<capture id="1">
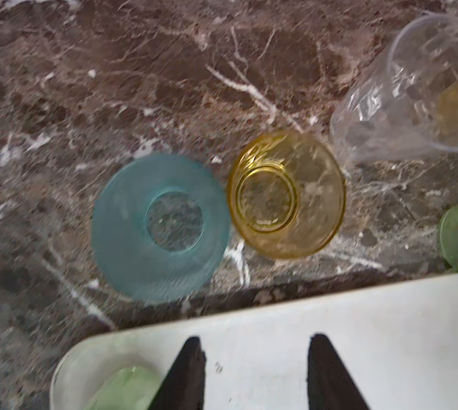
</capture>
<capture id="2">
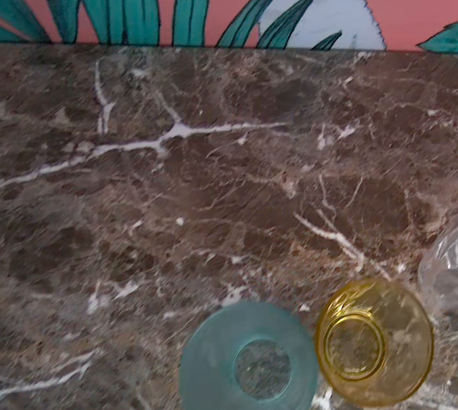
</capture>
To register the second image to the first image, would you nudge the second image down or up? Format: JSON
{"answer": "up"}
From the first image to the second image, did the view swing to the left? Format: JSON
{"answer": "yes"}
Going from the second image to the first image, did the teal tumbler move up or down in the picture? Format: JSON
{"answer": "up"}
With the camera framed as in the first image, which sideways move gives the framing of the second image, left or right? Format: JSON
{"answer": "left"}
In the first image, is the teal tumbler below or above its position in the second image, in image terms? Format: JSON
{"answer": "above"}
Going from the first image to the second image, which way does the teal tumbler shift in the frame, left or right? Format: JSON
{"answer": "right"}
